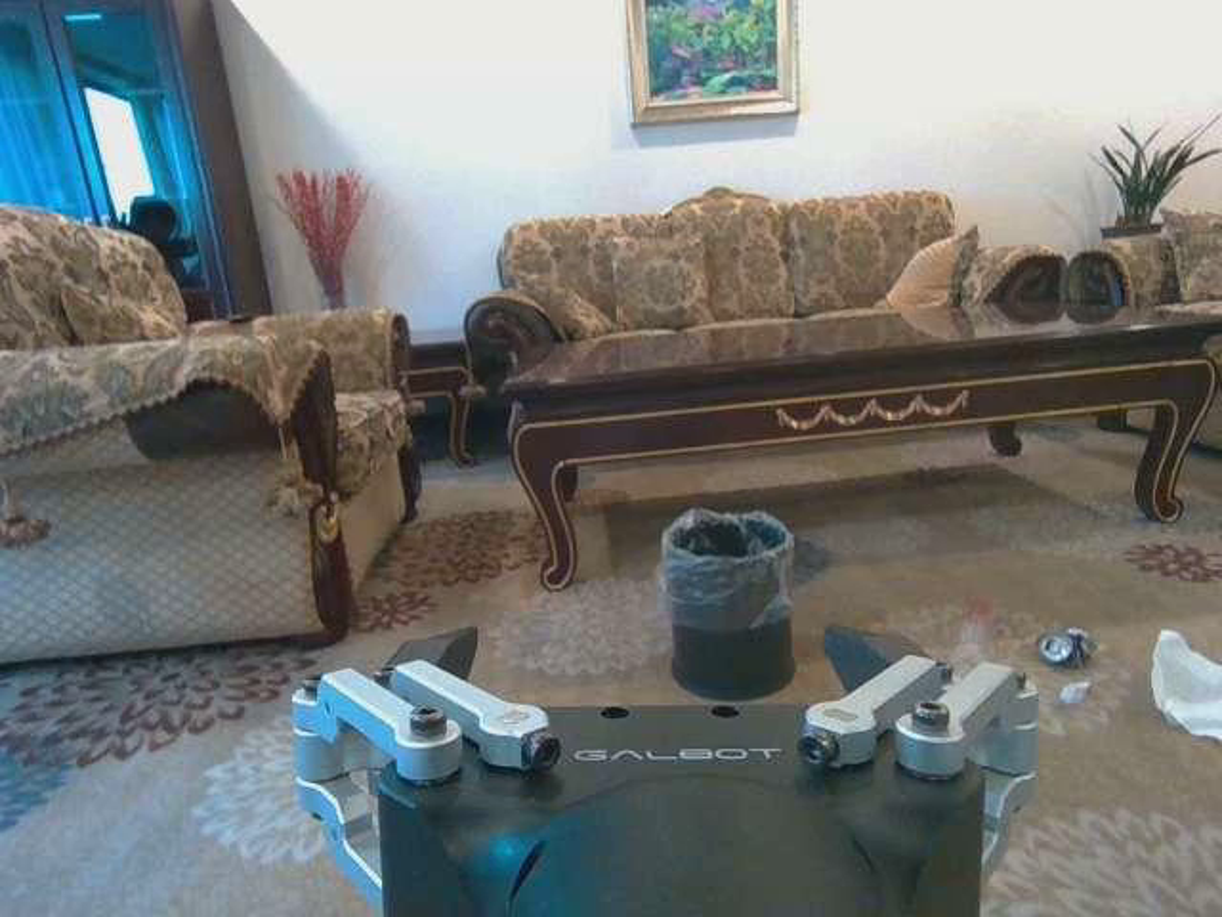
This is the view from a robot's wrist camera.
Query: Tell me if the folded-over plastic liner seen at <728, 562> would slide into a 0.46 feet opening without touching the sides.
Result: No
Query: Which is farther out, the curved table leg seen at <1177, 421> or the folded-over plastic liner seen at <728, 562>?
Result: The curved table leg
